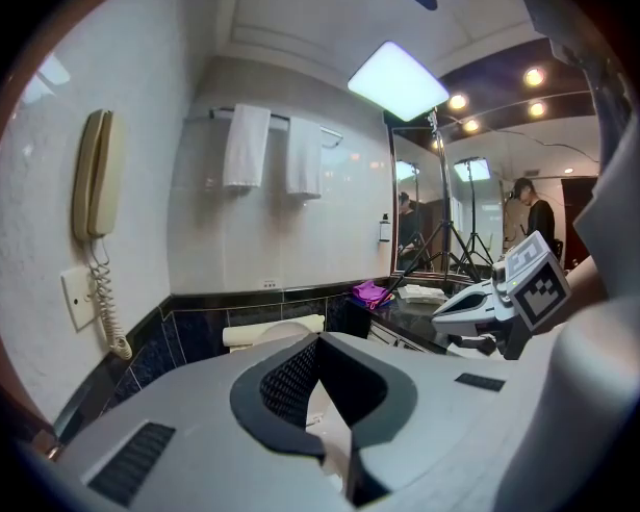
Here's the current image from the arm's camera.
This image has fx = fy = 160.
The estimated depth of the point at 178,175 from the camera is 17.0 in.
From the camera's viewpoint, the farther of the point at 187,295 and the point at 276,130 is the point at 276,130.
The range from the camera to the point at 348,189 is 30.6 in.
